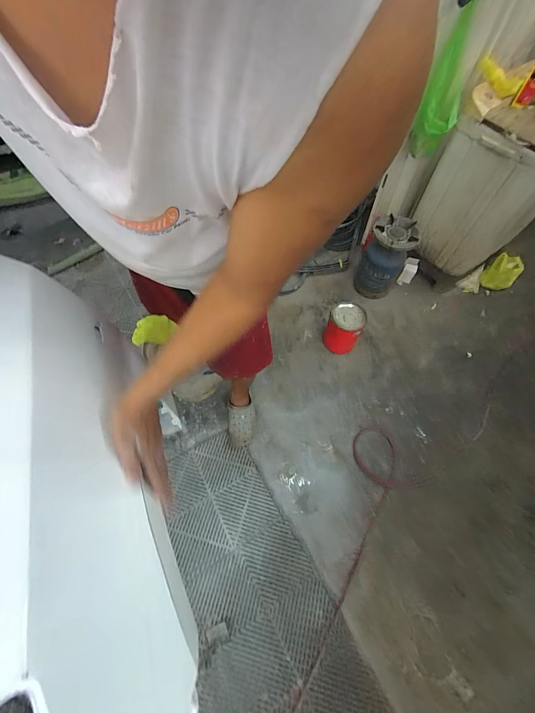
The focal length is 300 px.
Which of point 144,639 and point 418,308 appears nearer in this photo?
point 144,639

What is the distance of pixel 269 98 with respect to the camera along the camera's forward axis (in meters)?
0.17

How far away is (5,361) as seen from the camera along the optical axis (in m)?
0.39

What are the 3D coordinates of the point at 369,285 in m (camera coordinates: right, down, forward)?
(0.522, -0.363, 1.535)

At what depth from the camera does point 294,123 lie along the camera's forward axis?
6.85 inches

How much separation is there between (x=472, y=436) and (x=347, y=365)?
602 mm

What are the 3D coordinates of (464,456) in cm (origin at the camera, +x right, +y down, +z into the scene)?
(82.5, 41.9, 125.2)

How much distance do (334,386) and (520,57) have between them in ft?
4.84

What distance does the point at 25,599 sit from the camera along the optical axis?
264 millimetres

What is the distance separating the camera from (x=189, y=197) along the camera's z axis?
0.26 meters

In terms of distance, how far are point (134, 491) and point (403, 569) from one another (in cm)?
110.7

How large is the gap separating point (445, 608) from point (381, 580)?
216 millimetres

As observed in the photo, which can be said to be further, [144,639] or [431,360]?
[431,360]

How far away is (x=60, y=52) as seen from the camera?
17.4 centimetres

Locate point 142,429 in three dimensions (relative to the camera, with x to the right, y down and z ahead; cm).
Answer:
(-18.6, 10.8, 44.4)

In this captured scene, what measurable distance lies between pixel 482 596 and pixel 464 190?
1548mm

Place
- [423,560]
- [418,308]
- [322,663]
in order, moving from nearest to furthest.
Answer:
[322,663] → [423,560] → [418,308]

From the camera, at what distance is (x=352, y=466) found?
1235 mm

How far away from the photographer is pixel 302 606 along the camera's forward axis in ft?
3.28

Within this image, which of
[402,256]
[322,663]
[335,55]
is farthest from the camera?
[402,256]

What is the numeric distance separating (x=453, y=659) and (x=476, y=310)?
5.087 ft

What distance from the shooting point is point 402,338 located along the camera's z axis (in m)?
1.58

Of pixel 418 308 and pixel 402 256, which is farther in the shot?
pixel 418 308
